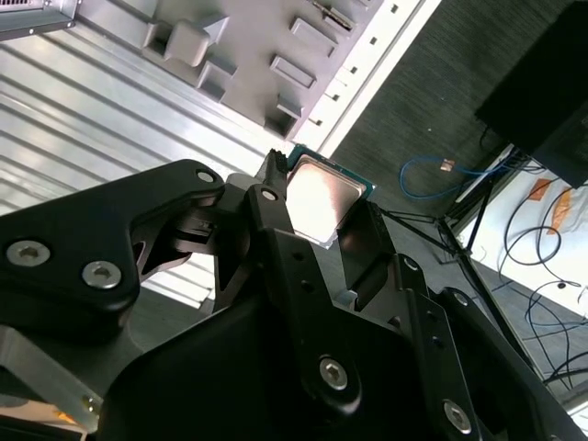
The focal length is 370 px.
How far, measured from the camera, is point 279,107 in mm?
436

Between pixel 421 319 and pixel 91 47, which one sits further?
pixel 91 47

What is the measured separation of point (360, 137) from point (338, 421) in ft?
4.587

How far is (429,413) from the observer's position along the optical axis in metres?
0.068

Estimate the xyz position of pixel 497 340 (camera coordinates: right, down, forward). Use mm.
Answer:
(58, 35, 103)

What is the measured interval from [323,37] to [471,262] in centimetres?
106.7

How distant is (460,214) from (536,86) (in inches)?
21.14

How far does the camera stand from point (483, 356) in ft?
0.330

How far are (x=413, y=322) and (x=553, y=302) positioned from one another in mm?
2252

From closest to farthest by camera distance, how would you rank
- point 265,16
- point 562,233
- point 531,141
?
point 265,16 → point 531,141 → point 562,233

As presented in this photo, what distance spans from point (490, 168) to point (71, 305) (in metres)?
1.332

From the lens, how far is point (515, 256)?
1542 millimetres

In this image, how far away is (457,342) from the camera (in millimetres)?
108

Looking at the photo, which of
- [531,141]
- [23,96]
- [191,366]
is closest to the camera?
[191,366]

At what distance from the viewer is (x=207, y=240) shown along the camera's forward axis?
0.108 m

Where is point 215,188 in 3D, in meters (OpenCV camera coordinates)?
(-0.022, -0.008, 0.105)

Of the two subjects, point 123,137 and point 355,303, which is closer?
point 355,303

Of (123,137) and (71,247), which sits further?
(123,137)

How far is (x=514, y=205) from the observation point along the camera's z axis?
140.3cm

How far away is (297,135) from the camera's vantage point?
0.503 metres

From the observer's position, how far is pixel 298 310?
0.073 m

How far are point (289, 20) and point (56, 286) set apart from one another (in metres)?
0.433

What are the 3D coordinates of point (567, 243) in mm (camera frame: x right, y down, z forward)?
(1148, 111, 1506)
